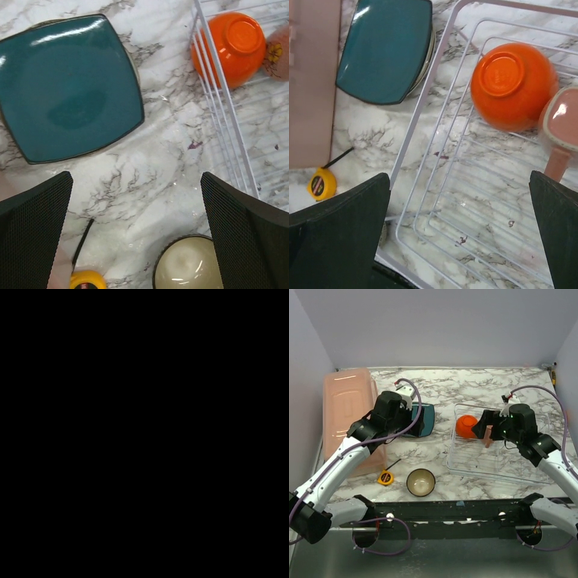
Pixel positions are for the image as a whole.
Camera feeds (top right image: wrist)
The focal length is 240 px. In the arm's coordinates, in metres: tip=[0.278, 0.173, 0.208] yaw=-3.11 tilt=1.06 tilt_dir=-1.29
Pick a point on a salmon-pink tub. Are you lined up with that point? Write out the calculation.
Salmon-pink tub: at (305, 77)
Spot straight below the gripper: (521, 177)
Error right in the image ≈ -0.360 m
Error up in the image ≈ 0.179 m
Image right, in the arm's axes = (cos(yaw), sin(yaw)) = (cos(-3.11), sin(-3.11)) = (-1.000, -0.032)
Image up, in the arm's axes = (-sin(yaw), cos(yaw)) = (0.032, -1.000)
Move = error right · image right + error up · image up = -0.360 · (-1.000, -0.032) + 0.179 · (0.032, -1.000) = (0.366, -0.167) m
Target = tip + move = (0.278, 0.173) + (0.366, -0.167) = (0.644, 0.006) m
Length of the move = √(0.366² + (-0.167)²) = 0.402 m
Lined up (within 0.02 m)? 0.402 ≥ 0.02, so no
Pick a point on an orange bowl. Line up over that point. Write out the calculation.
Orange bowl: at (512, 83)
Spot straight below the gripper: (521, 177)
Error right in the image ≈ 0.012 m (as if seen from straight overhead; perspective puts the point's pixel left of the landing spot)
Error up in the image ≈ 0.099 m
Image right, in the arm's axes = (cos(yaw), sin(yaw)) = (cos(-3.11), sin(-3.11)) = (-1.000, -0.032)
Image up, in the arm's axes = (-sin(yaw), cos(yaw)) = (0.032, -1.000)
Move = error right · image right + error up · image up = 0.012 · (-1.000, -0.032) + 0.099 · (0.032, -1.000) = (-0.009, -0.099) m
Target = tip + move = (0.278, 0.173) + (-0.009, -0.099) = (0.269, 0.074) m
Length of the move = √((-0.009)² + (-0.099)²) = 0.099 m
Already lined up (within 0.02 m)? 0.099 ≥ 0.02, so no
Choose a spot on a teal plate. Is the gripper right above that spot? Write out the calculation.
Teal plate: at (385, 49)
Spot straight below the gripper: (521, 177)
Error right in the image ≈ -0.211 m
Error up in the image ≈ 0.217 m
Image right, in the arm's axes = (cos(yaw), sin(yaw)) = (cos(-3.11), sin(-3.11)) = (-1.000, -0.032)
Image up, in the arm's axes = (-sin(yaw), cos(yaw)) = (0.032, -1.000)
Move = error right · image right + error up · image up = -0.211 · (-1.000, -0.032) + 0.217 · (0.032, -1.000) = (0.218, -0.210) m
Target = tip + move = (0.278, 0.173) + (0.218, -0.210) = (0.496, -0.037) m
Length of the move = √(0.218² + (-0.210)²) = 0.303 m
Lined up (within 0.02 m)? 0.303 ≥ 0.02, so no
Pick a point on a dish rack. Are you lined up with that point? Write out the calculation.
Dish rack: at (414, 124)
Spot straight below the gripper: (521, 177)
Error right in the image ≈ -0.096 m
Error up in the image ≈ 0.061 m
Image right, in the arm's axes = (cos(yaw), sin(yaw)) = (cos(-3.11), sin(-3.11)) = (-1.000, -0.032)
Image up, in the arm's axes = (-sin(yaw), cos(yaw)) = (0.032, -1.000)
Move = error right · image right + error up · image up = -0.096 · (-1.000, -0.032) + 0.061 · (0.032, -1.000) = (0.098, -0.058) m
Target = tip + move = (0.278, 0.173) + (0.098, -0.058) = (0.376, 0.115) m
Length of the move = √(0.098² + (-0.058)²) = 0.114 m
Lined up (within 0.02 m)? 0.114 ≥ 0.02, so no
